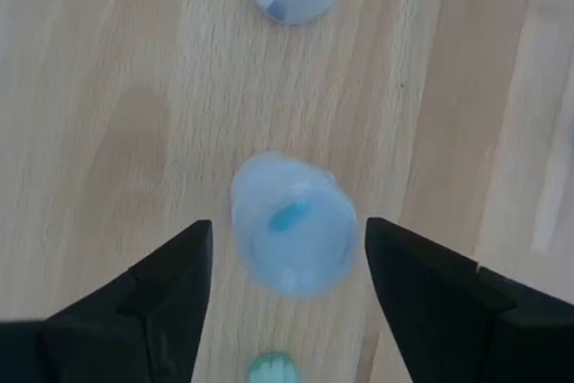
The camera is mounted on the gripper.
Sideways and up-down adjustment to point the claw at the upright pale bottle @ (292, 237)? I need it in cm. 0.1 cm left and 0.7 cm up to line up with the upright pale bottle @ (292, 237).
